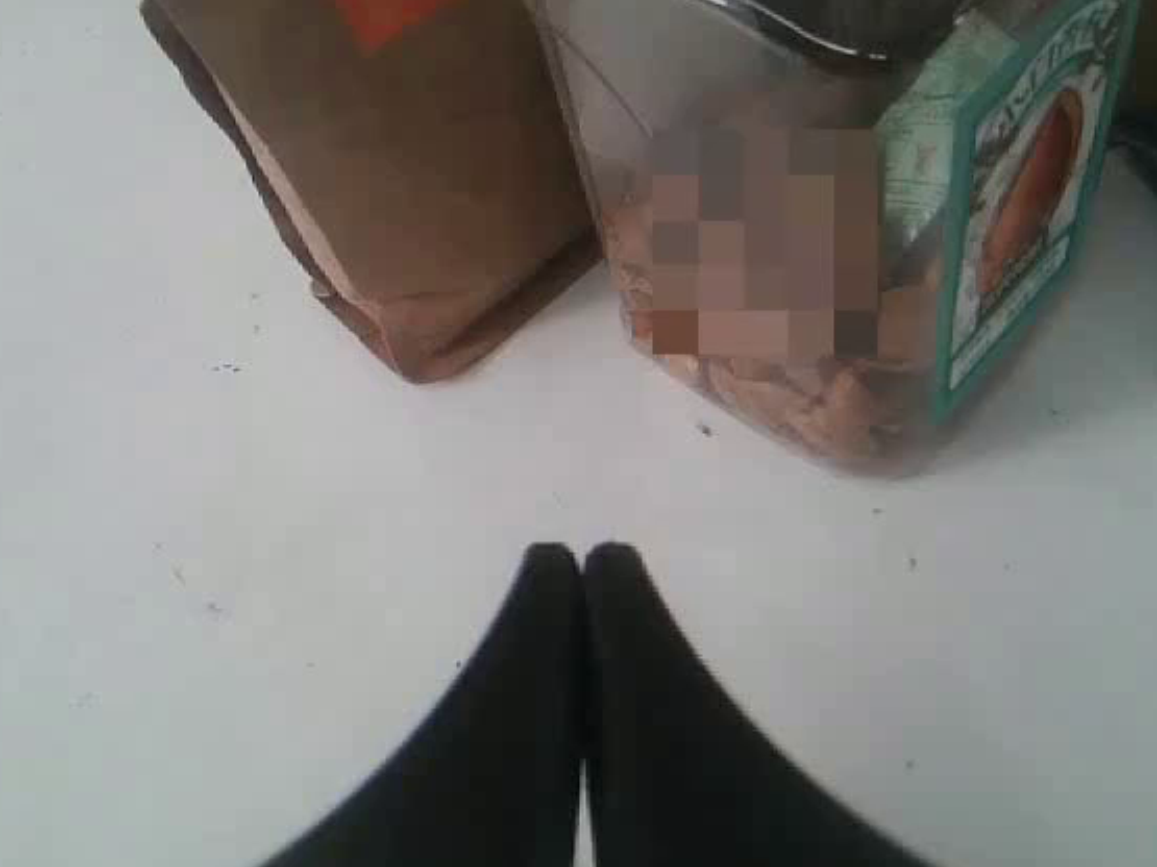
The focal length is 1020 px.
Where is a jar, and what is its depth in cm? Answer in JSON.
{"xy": [841, 101], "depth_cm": 16.2}
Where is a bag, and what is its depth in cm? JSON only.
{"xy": [382, 90], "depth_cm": 23.1}
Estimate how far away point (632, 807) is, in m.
0.068
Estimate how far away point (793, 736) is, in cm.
20.9
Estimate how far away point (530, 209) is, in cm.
28.5
